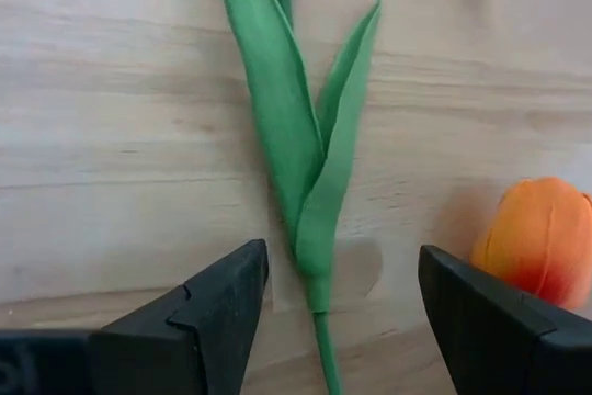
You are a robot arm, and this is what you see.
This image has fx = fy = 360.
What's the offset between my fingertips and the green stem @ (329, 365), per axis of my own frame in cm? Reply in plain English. To get to the green stem @ (329, 365): 0.5 centimetres left, 2.7 centimetres down and 1.5 centimetres back.
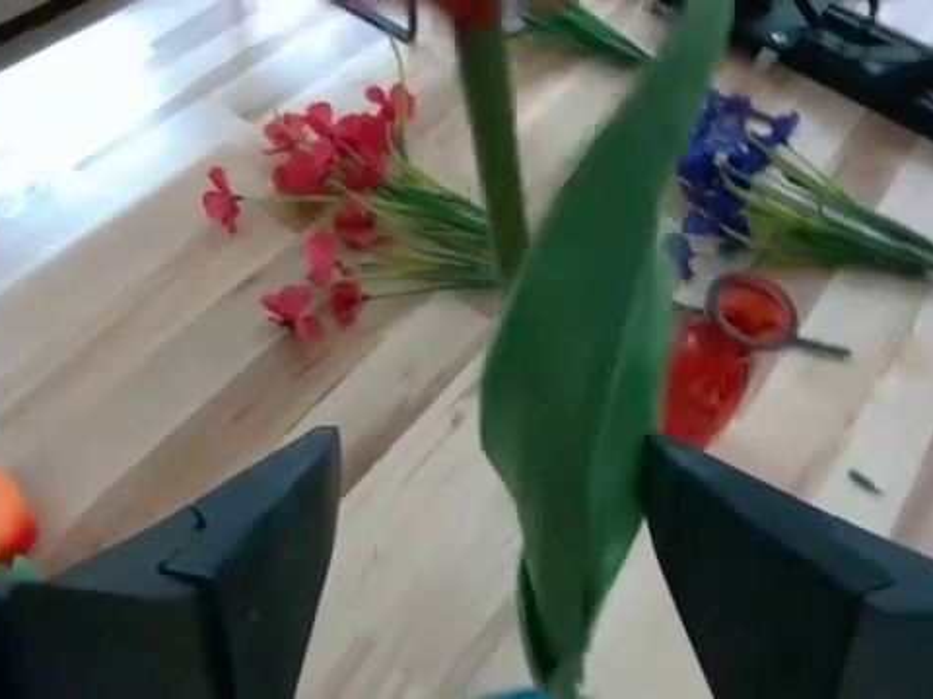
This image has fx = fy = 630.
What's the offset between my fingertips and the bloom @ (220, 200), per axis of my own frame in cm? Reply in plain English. To get to the bloom @ (220, 200): 13.9 centimetres left, 1.5 centimetres up and 27.1 centimetres forward.
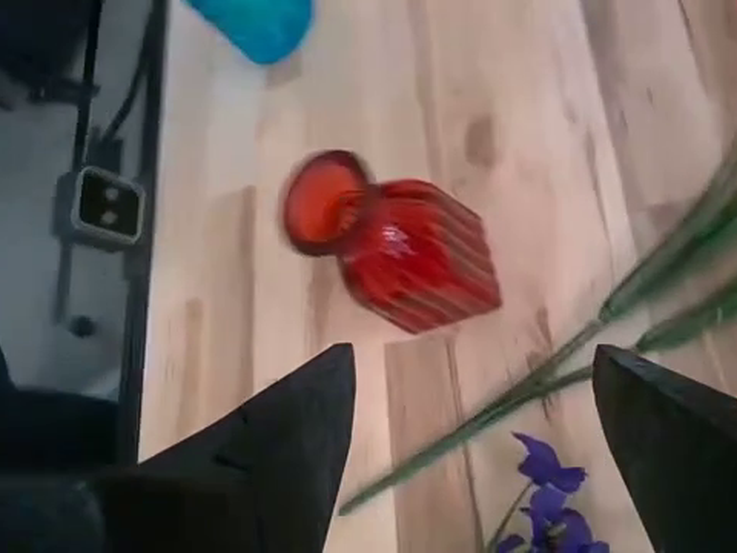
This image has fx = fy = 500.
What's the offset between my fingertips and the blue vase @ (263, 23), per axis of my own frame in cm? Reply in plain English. To get to the blue vase @ (263, 23): 12.3 centimetres left, 9.7 centimetres up and 26.6 centimetres forward.
